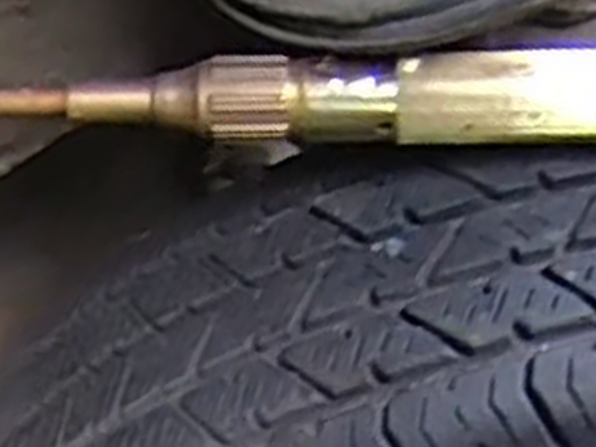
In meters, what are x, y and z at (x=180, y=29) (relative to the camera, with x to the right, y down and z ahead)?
(-0.058, -0.096, 0.630)

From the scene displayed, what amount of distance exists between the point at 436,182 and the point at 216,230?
7.7 cm

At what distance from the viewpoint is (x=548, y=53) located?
375 millimetres

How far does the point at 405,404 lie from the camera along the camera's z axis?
35.5 centimetres

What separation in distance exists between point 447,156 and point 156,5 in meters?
0.271

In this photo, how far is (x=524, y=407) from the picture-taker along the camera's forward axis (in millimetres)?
344

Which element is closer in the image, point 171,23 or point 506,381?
point 506,381

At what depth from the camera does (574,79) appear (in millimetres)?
370

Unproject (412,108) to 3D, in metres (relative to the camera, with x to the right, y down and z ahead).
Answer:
(0.034, -0.034, 0.374)

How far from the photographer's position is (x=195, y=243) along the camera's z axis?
16.49 inches

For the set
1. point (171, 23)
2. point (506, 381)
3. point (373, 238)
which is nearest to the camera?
point (506, 381)

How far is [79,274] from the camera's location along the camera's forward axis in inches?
50.63

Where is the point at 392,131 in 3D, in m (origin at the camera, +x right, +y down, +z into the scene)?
(0.029, -0.028, 0.377)

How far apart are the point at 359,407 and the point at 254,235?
0.076 m

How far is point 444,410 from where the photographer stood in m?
0.351

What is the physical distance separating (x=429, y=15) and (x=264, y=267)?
0.095 metres

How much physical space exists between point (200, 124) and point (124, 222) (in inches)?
32.90

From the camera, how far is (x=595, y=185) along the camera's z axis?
1.248 ft

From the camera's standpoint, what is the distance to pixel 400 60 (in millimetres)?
369

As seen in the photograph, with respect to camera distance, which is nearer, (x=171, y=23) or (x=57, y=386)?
(x=57, y=386)

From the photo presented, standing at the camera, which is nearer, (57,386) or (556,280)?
(556,280)

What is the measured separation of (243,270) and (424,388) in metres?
0.076

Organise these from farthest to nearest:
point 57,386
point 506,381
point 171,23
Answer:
point 171,23
point 57,386
point 506,381
